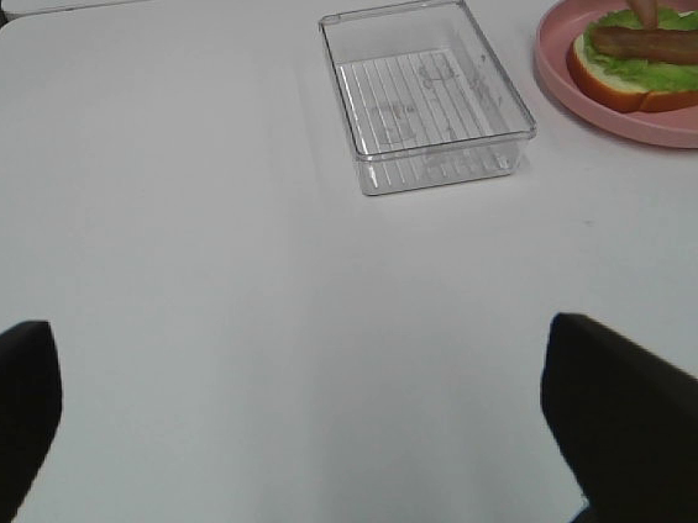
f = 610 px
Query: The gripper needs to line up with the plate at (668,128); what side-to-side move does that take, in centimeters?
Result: right 28.2 centimeters
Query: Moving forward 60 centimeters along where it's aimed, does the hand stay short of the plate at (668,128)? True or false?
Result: false
